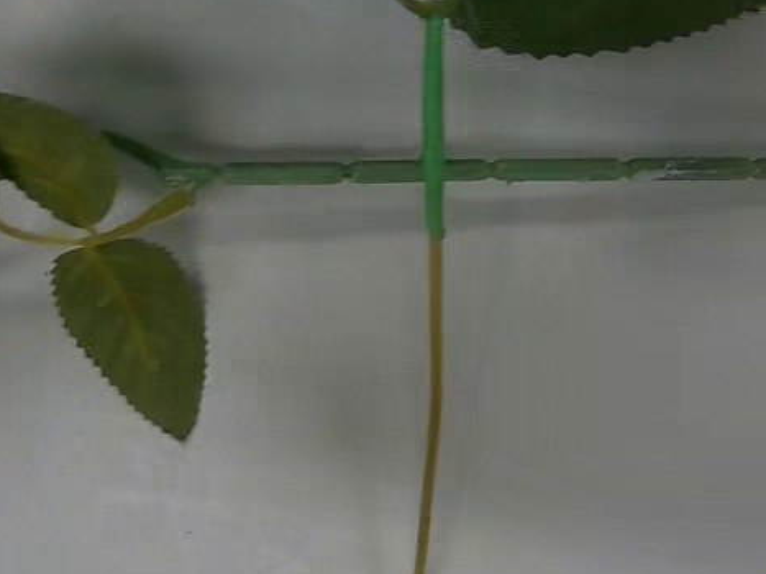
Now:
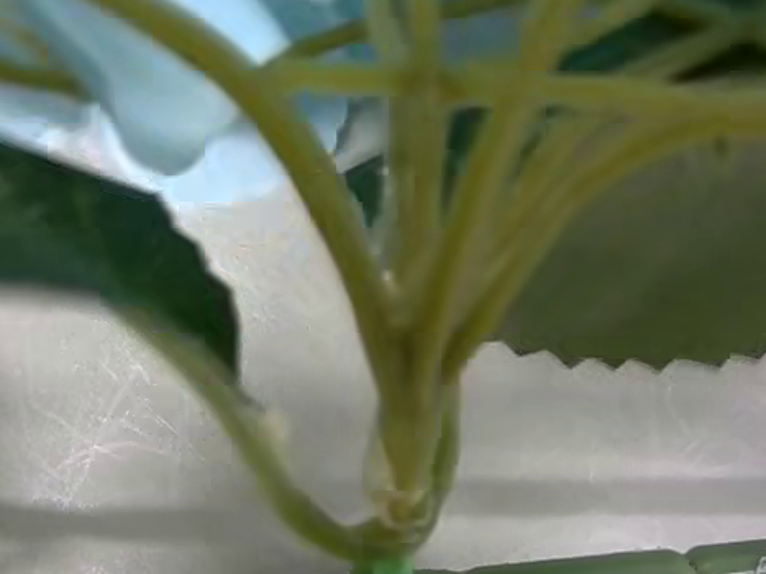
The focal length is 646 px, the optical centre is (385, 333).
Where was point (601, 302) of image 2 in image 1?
[580, 13]
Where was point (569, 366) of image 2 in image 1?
[562, 60]
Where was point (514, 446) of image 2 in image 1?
[527, 114]
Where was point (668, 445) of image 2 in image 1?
[623, 116]
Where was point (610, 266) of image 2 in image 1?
out of view
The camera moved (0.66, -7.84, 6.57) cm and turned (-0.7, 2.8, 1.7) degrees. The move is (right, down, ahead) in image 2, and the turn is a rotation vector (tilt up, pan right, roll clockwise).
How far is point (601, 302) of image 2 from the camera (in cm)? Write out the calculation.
In image 1: (580, 13)
Lens distortion: small
Without the rotation = (580, 13) rotated by (0.7, -2.8, -1.7) degrees = (538, 2)
Disparity in y = 2 - 302 = -300 px
Pixels from centre = 2 - 333 = -331 px
Depth = (focal length * move down - pixels from centre * move ahead) / disparity = (646 * (-7.84) - (-331) * 6.57) / (-300) = (-5064.64 - (-2174.67)) / (-300) = -2889.97 / (-300) = 9.6 cm
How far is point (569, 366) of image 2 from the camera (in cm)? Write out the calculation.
In image 1: (562, 60)
Lens distortion: small
Without the rotation = (562, 60) rotated by (0.7, -2.8, -1.7) degrees = (521, 49)
Disparity in y = 49 - 366 = -317 px
Pixels from centre = 49 - 333 = -284 px
Depth = (focal length * move down - pixels from centre * move ahead) / disparity = (646 * (-7.84) - (-284) * 6.57) / (-317) = (-5064.64 - (-1865.88)) / (-317) = -3198.76 / (-317) = 10.1 cm
